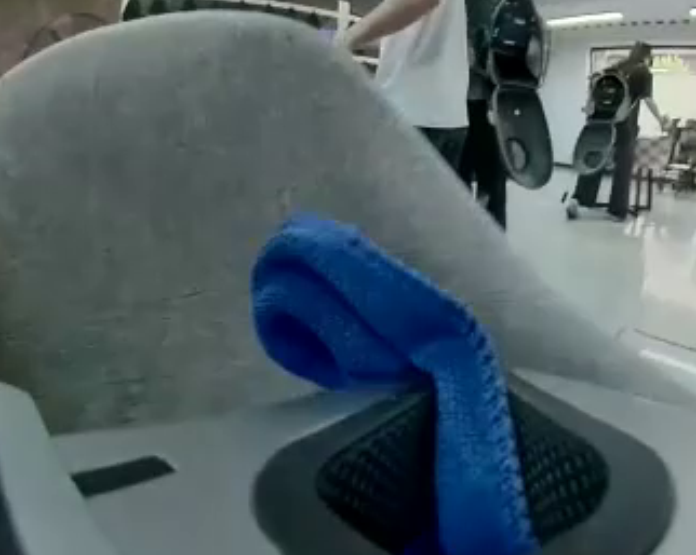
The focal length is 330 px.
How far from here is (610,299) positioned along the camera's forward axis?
46.68 inches

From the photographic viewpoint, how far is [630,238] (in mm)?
1718

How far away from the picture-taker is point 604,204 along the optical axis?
222.5 centimetres

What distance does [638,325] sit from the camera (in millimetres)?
981

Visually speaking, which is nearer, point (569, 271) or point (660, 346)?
point (660, 346)

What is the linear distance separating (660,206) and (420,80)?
3.400 m

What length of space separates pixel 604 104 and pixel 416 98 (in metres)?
1.962

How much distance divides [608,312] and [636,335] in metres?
0.192

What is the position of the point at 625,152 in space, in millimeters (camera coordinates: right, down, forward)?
(2067, -920, 1740)

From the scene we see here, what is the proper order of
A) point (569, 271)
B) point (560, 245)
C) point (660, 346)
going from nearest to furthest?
point (660, 346)
point (569, 271)
point (560, 245)

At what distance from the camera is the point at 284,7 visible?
2530 millimetres

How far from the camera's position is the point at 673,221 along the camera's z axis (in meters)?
1.884

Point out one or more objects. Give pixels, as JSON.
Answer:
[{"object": "cloth", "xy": [411, 357]}]

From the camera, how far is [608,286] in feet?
4.191

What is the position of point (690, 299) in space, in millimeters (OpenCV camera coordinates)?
(1562, 197, 997)

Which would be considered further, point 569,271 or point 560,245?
point 560,245

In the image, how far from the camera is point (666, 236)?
164.0 centimetres

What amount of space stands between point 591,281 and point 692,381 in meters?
0.779
